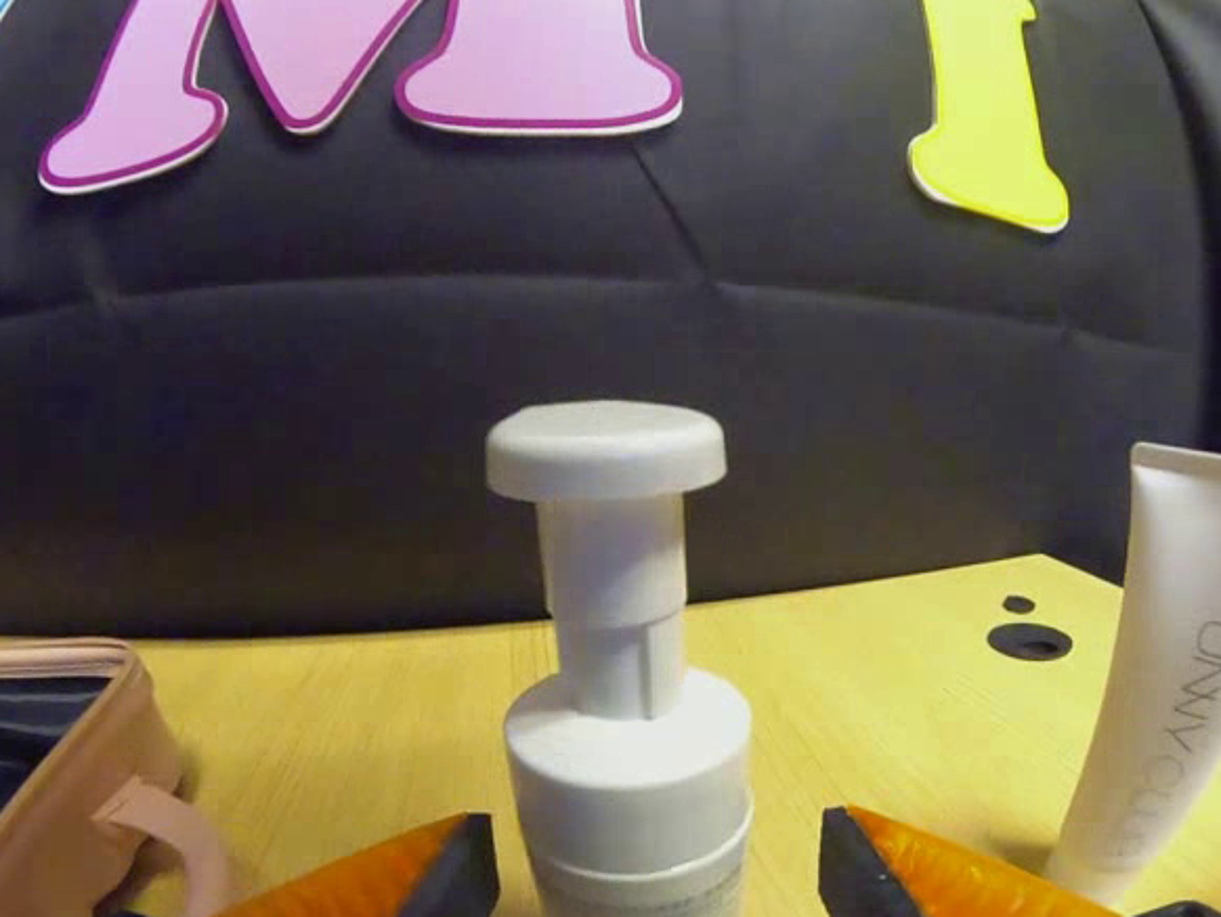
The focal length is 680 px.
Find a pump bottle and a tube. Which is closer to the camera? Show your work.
Pump bottle: pixel (626, 756), depth ≈ 10.0 cm
Tube: pixel (1186, 672), depth ≈ 13.5 cm
Compare the depths: 10.0 < 13.5
Closer to the camera: pump bottle
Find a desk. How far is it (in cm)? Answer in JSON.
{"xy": [823, 693], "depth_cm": 35.1}
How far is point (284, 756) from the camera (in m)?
0.274
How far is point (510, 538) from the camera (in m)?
0.416
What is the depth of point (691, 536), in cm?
45.0
